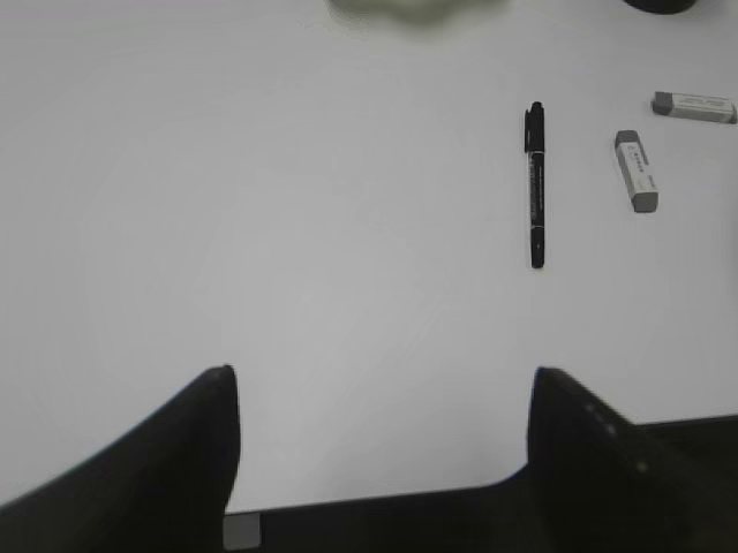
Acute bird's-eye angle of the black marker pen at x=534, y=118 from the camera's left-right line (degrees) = 83 degrees
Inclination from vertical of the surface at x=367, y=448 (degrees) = 90 degrees
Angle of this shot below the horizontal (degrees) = 64 degrees
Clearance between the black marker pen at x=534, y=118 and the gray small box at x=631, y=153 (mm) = 51mm
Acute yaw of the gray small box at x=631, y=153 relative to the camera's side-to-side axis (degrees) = 86 degrees
